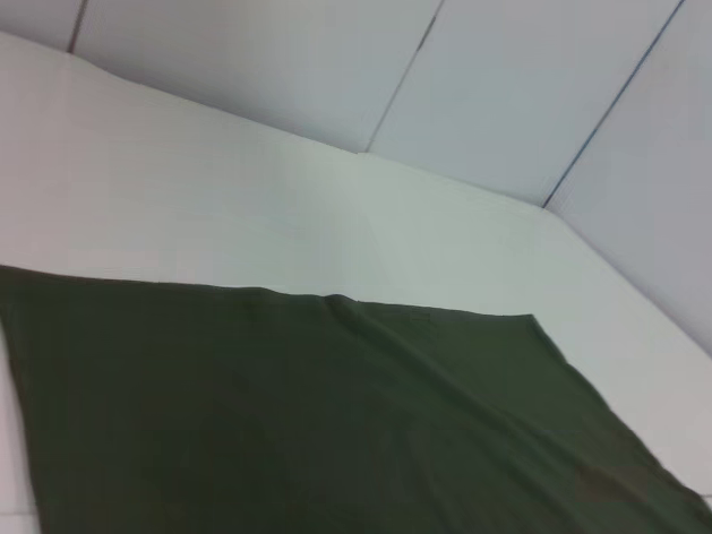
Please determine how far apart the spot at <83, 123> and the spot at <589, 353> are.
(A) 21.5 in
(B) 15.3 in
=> A
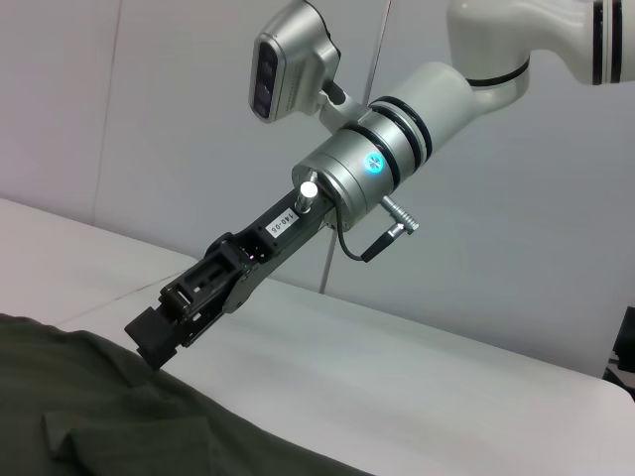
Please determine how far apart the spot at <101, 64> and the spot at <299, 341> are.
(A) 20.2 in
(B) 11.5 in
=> A
